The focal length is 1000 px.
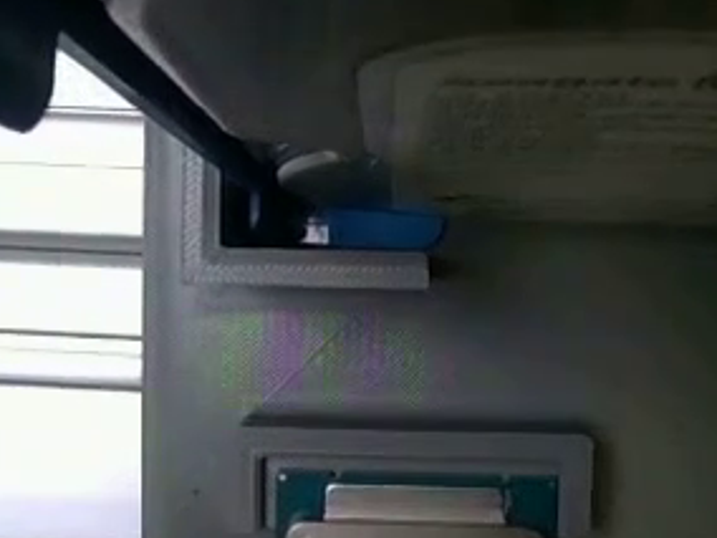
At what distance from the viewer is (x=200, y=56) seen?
5.2cm

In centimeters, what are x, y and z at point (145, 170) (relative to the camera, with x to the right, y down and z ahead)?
(-3.6, -1.7, 17.0)

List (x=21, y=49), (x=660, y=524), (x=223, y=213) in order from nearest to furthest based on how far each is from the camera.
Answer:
1. (x=21, y=49)
2. (x=223, y=213)
3. (x=660, y=524)

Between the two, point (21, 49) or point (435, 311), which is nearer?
point (21, 49)

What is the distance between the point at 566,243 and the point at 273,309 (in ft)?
0.163

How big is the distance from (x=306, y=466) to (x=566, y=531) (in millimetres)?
42

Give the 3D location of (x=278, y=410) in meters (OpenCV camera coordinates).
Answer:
(-0.013, 0.024, 0.166)

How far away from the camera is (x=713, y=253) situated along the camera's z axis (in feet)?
0.540

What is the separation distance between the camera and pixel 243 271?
0.128m

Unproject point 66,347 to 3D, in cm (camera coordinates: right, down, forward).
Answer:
(-5.2, 1.4, 17.4)

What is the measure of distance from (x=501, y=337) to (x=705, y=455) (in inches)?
1.55

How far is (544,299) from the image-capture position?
0.543ft

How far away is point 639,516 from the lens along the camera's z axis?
16.5cm

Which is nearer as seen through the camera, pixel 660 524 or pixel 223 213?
pixel 223 213

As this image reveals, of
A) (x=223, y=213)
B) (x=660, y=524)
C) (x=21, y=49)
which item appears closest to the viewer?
(x=21, y=49)

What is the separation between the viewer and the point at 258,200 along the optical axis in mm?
139

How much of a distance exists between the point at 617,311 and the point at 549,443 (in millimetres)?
26

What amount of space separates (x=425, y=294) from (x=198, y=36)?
0.120 meters

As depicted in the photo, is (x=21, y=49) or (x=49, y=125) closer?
(x=21, y=49)

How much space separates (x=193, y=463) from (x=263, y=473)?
16mm

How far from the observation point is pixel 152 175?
0.169 m

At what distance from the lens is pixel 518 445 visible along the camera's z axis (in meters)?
0.156

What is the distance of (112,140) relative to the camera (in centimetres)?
17.3
